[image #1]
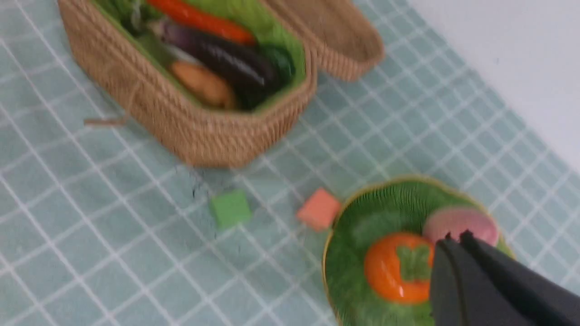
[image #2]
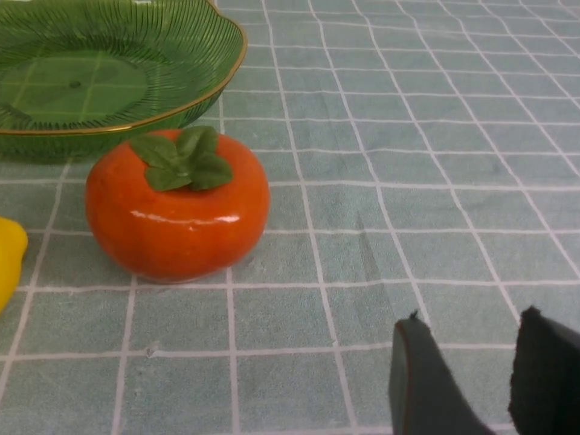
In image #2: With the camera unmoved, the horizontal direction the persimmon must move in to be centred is right.
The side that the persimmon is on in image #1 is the right.
